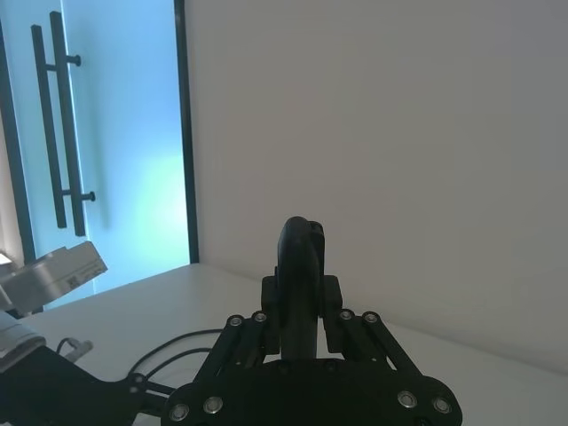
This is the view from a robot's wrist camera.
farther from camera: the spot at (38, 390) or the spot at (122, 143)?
The spot at (122, 143).

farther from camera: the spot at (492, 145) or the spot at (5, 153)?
The spot at (5, 153).

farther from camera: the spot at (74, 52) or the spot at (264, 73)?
The spot at (74, 52).

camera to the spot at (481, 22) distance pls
421mm.

